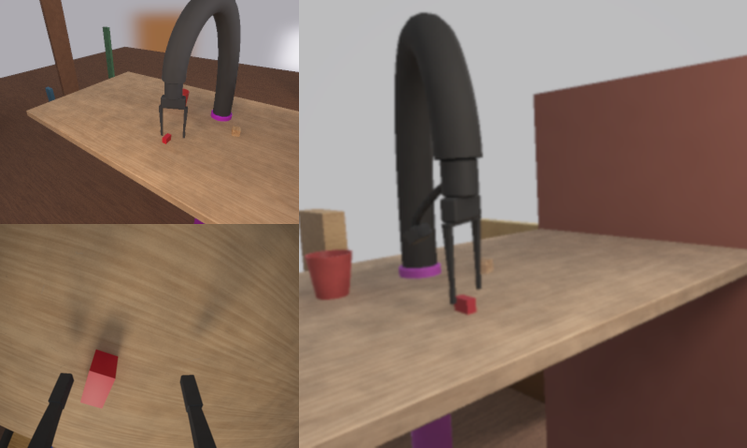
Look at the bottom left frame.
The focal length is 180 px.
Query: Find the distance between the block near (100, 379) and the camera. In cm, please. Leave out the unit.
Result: 11.0
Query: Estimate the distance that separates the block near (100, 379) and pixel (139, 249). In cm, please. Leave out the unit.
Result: 8.2
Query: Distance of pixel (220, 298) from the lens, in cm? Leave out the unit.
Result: 11.1
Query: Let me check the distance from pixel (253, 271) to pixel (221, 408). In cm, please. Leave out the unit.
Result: 14.2
